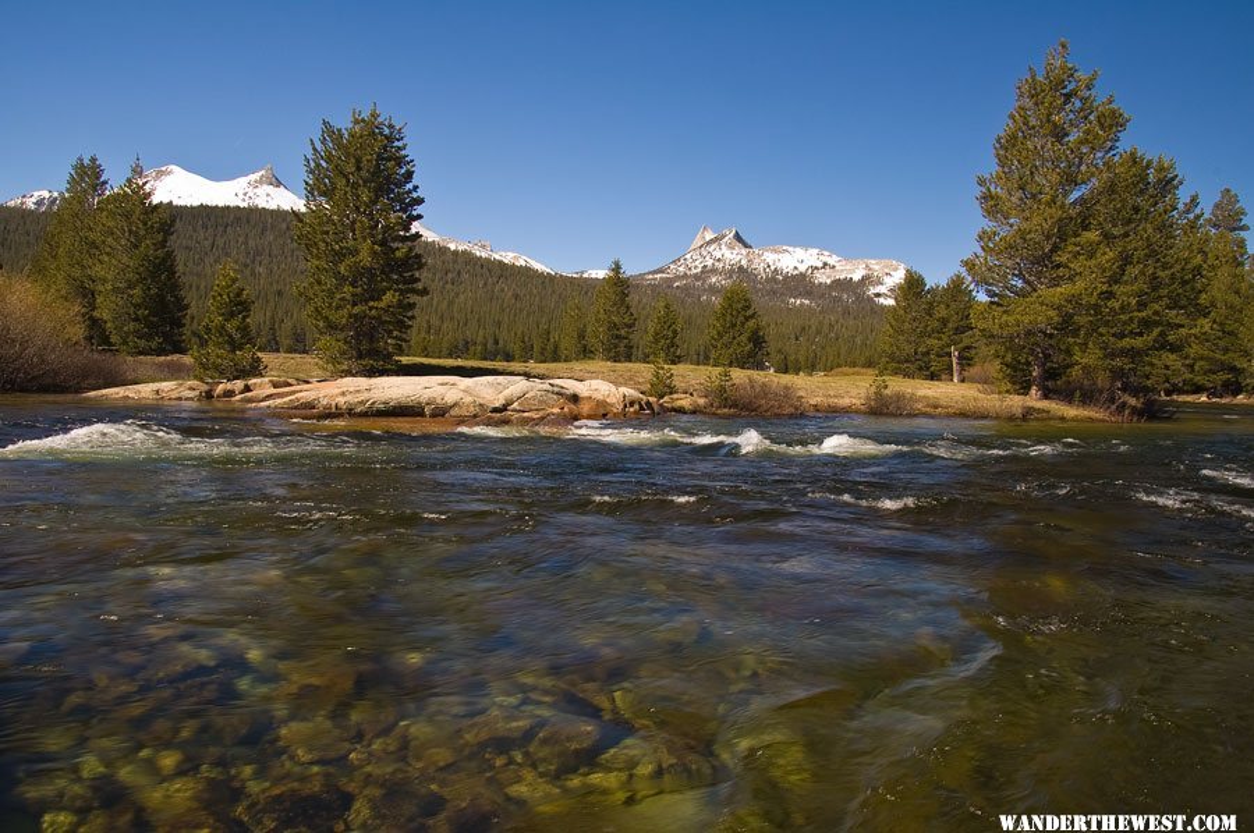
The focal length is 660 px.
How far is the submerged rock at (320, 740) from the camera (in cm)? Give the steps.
Edges: (281, 744), (350, 734)
True size ~ 36.1 cm
Apparent size = sqrt((350 - 281)**2 + (744 - 734)**2) = 70 px
Distance from the camera = focal length * true size / apparent size = 660 * 36.1 / 70 = 340.4 cm
